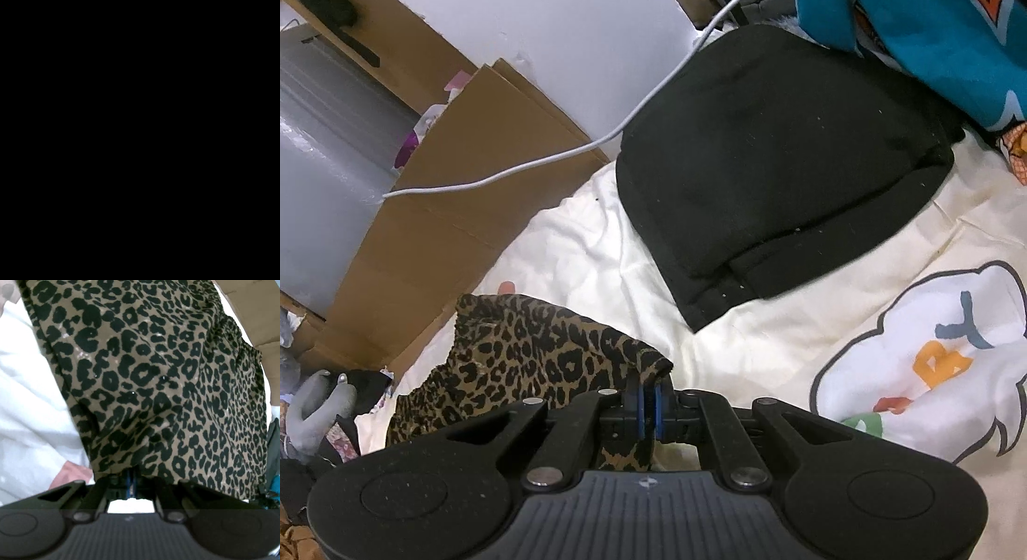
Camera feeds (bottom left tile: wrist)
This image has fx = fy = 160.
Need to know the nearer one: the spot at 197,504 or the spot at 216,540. spot at 216,540
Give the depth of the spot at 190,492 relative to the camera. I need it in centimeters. 7.6
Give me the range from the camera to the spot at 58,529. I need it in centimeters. 4.1
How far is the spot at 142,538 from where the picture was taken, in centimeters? 4.2
